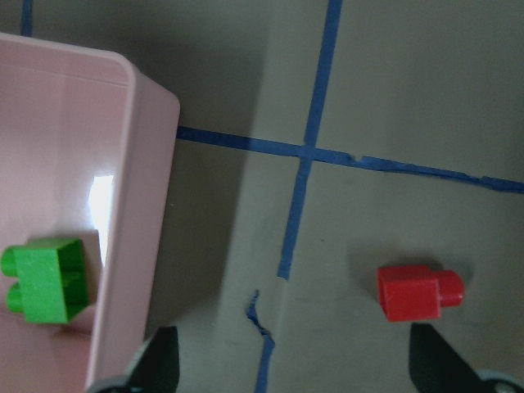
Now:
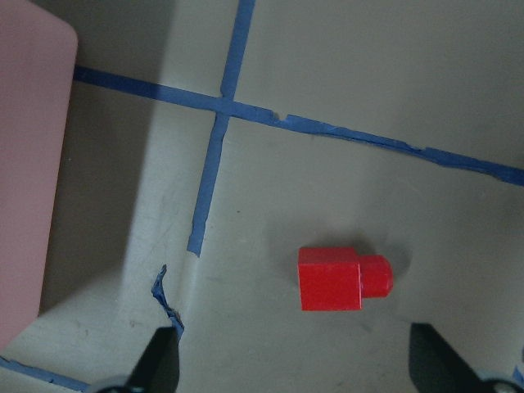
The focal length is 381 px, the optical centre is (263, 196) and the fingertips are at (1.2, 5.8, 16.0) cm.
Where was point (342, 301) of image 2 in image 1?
[423, 312]
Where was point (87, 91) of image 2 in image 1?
[186, 146]
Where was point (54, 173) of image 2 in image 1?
[161, 219]
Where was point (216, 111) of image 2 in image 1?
[300, 157]
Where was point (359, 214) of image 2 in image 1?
[427, 236]
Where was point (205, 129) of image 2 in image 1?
[291, 172]
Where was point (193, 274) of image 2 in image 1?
[283, 297]
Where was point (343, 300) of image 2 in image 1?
[424, 310]
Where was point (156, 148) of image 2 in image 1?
[248, 191]
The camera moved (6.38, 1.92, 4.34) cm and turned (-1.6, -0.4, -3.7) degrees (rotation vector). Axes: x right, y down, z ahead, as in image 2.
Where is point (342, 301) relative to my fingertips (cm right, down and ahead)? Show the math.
Same point in image 1: (423, 312)
Lens distortion: small
Without the rotation = (423, 312) rotated by (1.6, 0.4, 3.7) degrees = (417, 311)
Shift in x = 417 - 342 = 75 px
Pixels from centre = 417 - 263 = 154 px
Depth = (focal length · move right - pixels from centre · move ahead) / shift = (381 · 6.38 - 154 · 4.34) / 75 = (2430.78 - 668.36) / 75 = 1762.42 / 75 = 23.5 cm
Right of the camera = (x - centre x) · depth / focal length = (342 - 263) · 23.5 / 381 = 4.9 cm
Down from the camera = (y - centre y) · depth / focal length = (301 - 196) · 23.5 / 381 = 6.5 cm
From the fingertips = (right, down, depth) - fingertips = (4.9, 6.5, 23.5) - (1.2, 5.8, 16.0) = (3.7, 0.7, 7.5) cm
Would the fingertips close on that exact spot? no
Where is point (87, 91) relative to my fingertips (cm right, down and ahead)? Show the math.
Same point in image 1: (186, 146)
Lens distortion: small
Without the rotation = (186, 146) rotated by (1.6, 0.4, 3.7) degrees = (192, 130)
Shift in x = 192 - 87 = 105 px
Pixels from centre = 192 - 263 = -71 px
Depth = (focal length · move right - pixels from centre · move ahead) / shift = (381 · 6.38 - (-71) · 4.34) / 105 = (2430.78 - (-308.14)) / 105 = 2738.92 / 105 = 26.1 cm
Right of the camera = (x - centre x) · depth / focal length = (87 - 263) · 26.1 / 381 = -12.1 cm
Down from the camera = (y - centre y) · depth / focal length = (91 - 196) · 26.1 / 381 = -7.2 cm
From the fingertips = (right, down, depth) - fingertips = (-12.1, -7.2, 26.1) - (1.2, 5.8, 16.0) = (-13.3, -13.0, 10.1) cm
Would the fingertips close on that exact spot? no
